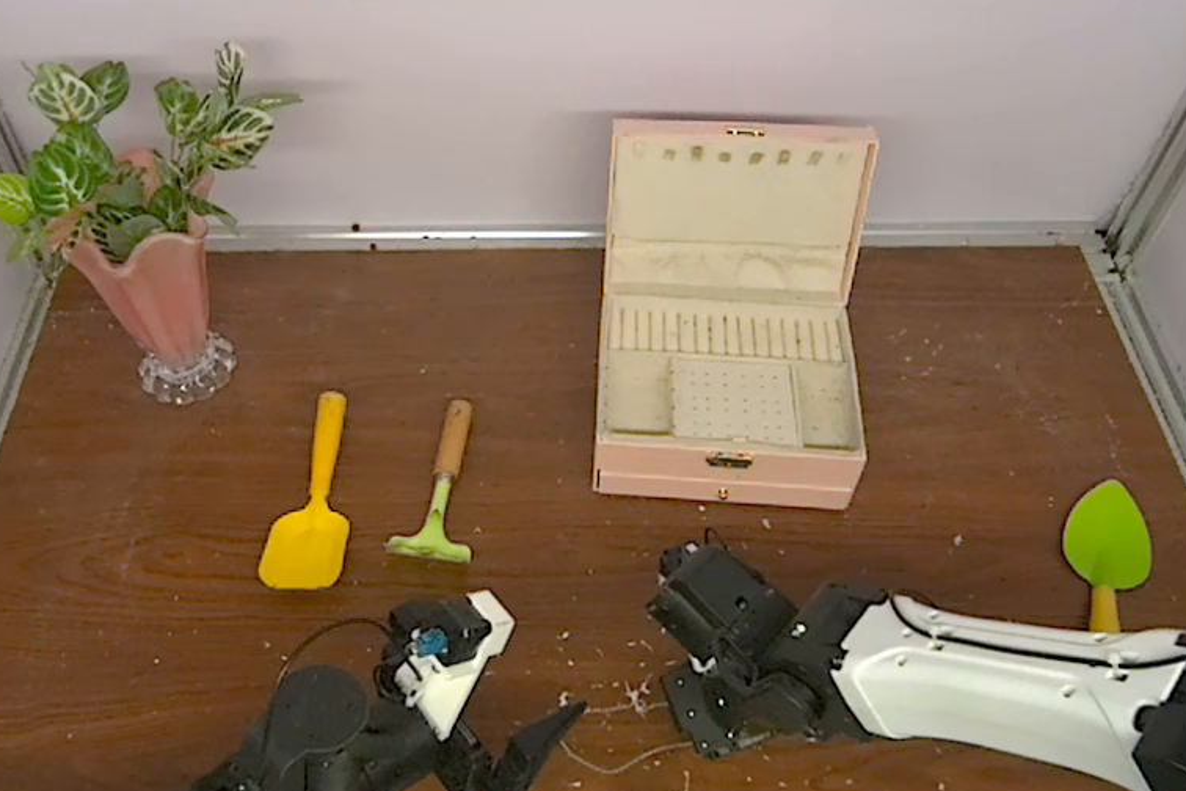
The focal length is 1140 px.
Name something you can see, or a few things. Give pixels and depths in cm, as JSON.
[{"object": "pink jewelry box", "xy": [733, 358], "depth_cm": 104.9}, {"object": "plant in pink vase", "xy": [140, 223], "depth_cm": 96.6}]
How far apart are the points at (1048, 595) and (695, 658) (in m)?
0.417
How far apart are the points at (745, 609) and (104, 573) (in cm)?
58.0
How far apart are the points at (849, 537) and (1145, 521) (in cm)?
25.9
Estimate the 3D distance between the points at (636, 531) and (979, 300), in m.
0.470
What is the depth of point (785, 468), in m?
0.977
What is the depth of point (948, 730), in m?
0.587
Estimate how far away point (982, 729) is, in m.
0.566
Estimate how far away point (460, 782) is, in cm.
73.4
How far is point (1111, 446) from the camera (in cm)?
106.8
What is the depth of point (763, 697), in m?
0.656
